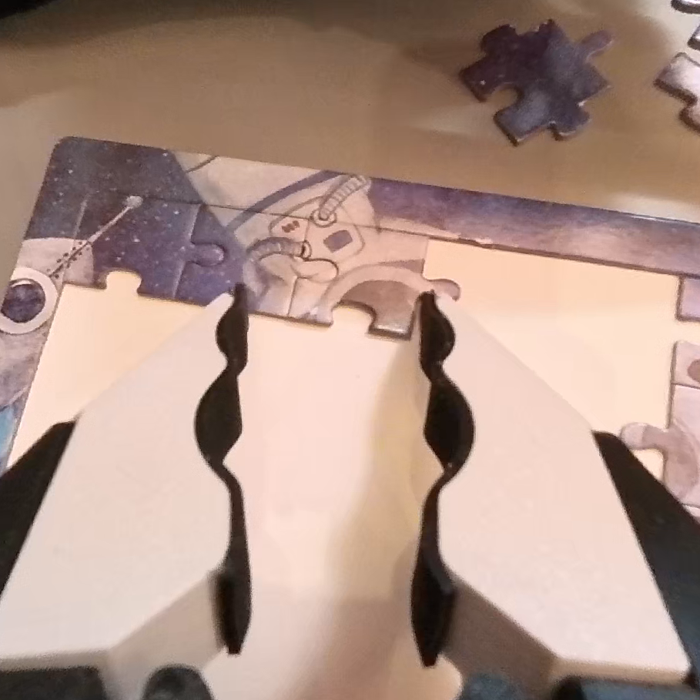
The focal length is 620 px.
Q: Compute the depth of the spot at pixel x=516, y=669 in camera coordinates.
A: 66 millimeters
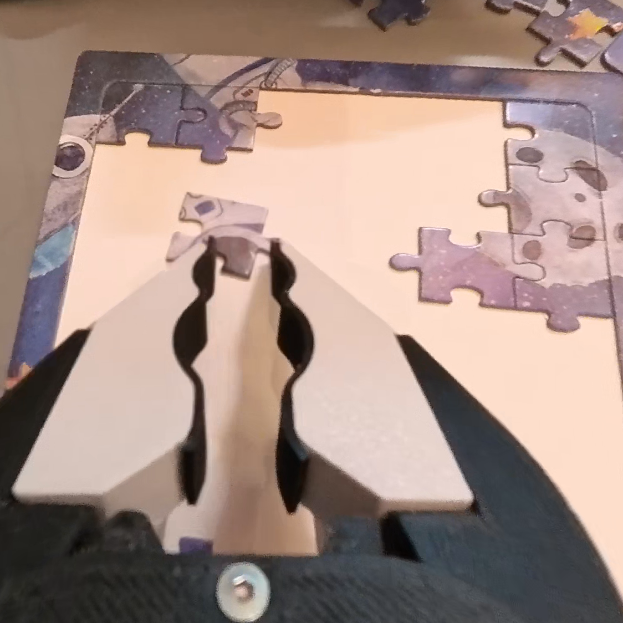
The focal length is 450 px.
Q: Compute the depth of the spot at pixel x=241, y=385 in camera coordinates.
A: 149 millimeters
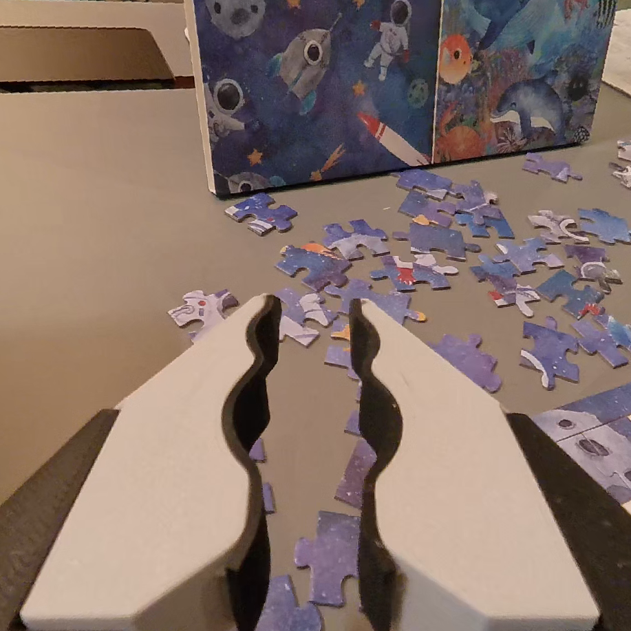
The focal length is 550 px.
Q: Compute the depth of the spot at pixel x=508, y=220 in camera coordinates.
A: 344 millimeters
